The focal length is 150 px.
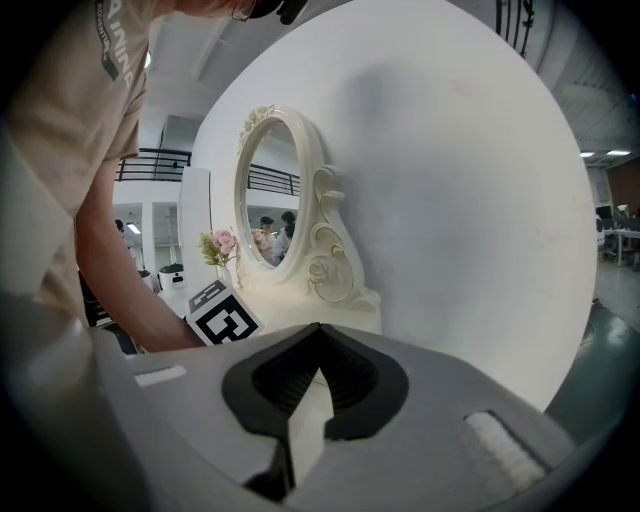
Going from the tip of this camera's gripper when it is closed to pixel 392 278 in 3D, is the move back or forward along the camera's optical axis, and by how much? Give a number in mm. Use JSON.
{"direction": "forward", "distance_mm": 198}

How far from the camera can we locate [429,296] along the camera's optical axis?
0.261m

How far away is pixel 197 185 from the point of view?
3.438ft

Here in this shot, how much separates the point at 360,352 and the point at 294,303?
395mm

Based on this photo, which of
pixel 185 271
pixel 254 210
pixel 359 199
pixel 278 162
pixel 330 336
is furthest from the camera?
pixel 185 271

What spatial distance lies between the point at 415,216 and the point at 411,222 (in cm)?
1.4

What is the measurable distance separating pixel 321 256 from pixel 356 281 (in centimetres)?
9.7

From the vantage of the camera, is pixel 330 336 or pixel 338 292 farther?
pixel 338 292

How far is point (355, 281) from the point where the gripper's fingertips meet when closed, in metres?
0.208

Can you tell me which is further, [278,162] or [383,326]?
[278,162]

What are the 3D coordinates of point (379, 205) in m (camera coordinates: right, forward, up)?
(0.126, 0.301, 0.099)

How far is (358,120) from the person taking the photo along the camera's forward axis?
0.290 meters

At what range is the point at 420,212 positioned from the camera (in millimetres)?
257

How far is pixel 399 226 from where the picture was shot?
0.933 ft

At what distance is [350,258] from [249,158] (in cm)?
66.0

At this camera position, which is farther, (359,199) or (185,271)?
(185,271)

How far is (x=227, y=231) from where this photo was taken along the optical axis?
63.8 cm

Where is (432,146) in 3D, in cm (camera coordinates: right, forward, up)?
(22.0, 22.0, 20.7)

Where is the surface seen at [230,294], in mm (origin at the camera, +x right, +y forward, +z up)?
(-100, 152, -48)

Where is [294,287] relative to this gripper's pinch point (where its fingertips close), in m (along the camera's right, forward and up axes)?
(-0.068, 0.324, -0.050)

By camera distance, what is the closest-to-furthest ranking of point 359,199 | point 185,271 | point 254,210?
point 359,199 < point 254,210 < point 185,271

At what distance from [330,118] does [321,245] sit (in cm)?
34.5

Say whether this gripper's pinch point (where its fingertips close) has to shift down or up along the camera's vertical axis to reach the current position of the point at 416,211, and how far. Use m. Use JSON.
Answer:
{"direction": "up", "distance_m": 0.132}

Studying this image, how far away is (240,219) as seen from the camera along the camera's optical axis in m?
0.648

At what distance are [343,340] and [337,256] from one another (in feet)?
0.801

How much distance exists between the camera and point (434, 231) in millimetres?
247

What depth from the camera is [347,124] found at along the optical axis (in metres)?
0.307
